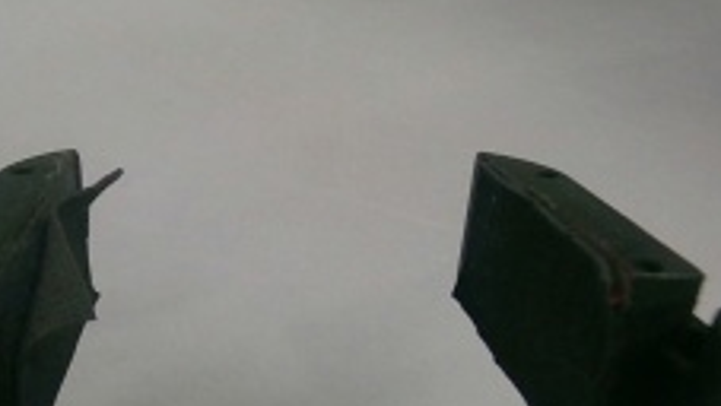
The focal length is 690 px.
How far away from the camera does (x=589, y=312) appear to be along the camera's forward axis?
86mm

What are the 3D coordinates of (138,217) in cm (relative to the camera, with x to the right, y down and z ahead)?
(-5.8, 0.4, 17.3)

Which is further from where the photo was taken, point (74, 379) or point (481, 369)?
point (481, 369)

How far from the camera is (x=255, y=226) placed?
18.0 centimetres

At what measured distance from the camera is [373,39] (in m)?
0.256

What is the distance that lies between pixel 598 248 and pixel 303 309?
92 mm

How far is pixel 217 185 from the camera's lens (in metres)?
0.188

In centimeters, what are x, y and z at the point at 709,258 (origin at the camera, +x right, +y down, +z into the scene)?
(9.6, 1.6, 21.1)

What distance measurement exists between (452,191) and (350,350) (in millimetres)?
66

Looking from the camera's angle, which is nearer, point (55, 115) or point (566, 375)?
point (566, 375)

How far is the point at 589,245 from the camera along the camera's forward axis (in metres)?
0.087

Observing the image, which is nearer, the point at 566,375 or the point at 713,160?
the point at 566,375

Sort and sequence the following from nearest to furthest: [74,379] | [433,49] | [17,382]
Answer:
1. [17,382]
2. [74,379]
3. [433,49]

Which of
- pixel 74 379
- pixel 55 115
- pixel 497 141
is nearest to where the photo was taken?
pixel 74 379

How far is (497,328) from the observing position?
10.5 cm

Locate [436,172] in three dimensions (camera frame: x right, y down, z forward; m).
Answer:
(0.022, -0.009, 0.212)

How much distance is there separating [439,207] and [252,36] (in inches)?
3.69

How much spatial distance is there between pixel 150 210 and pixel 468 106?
11.4 cm

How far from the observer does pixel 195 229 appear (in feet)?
0.574

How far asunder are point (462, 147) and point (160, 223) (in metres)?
0.098

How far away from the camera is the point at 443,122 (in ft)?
0.755

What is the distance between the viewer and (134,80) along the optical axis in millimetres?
212

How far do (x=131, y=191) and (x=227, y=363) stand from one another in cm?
5.8
